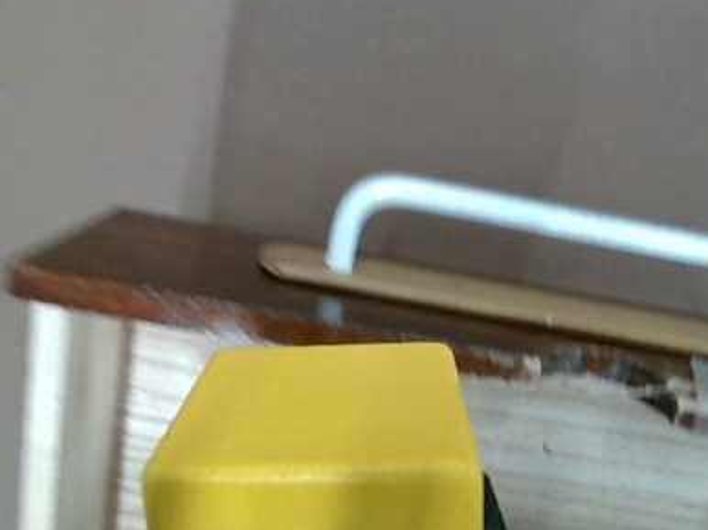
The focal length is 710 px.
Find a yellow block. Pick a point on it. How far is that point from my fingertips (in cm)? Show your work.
Where the fingertips would meet: pixel (339, 505), depth ≈ 16.4 cm
Yellow block: pixel (314, 481), depth ≈ 10.2 cm
Forward = object depth - fingertip depth = 10.2 - 16.4 = -6.2 cm
Right of the fingertips ≈ 0.0 cm
Down from the fingertips ≈ -2.6 cm
Total distance = √(forward² + right² + down²) = √((-6.2)² + 0.0² + (-2.6)²) = 6.7 cm
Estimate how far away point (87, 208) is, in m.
0.357
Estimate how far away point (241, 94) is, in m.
0.341
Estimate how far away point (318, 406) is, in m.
0.121
